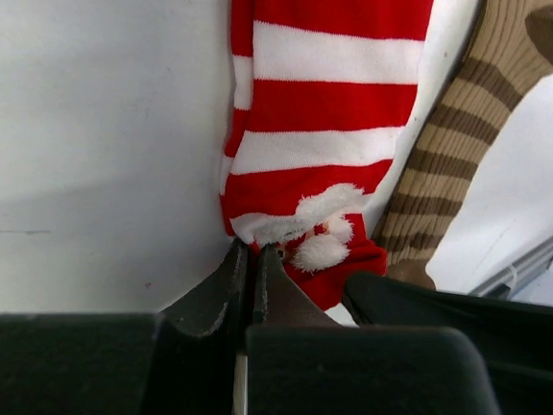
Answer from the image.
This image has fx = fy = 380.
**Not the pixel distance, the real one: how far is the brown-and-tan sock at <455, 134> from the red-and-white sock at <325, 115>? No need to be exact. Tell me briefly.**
Close to 0.11m.

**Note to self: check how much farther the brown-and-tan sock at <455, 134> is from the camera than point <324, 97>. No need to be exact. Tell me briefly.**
Close to 0.08m.

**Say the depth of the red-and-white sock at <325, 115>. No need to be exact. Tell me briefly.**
Roughly 0.13m from the viewpoint.

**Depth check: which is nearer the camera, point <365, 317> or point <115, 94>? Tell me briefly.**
Point <115, 94> is closer to the camera.

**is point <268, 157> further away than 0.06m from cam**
Yes

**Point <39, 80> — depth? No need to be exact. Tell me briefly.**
That's 0.09m.

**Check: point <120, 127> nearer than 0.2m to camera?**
Yes

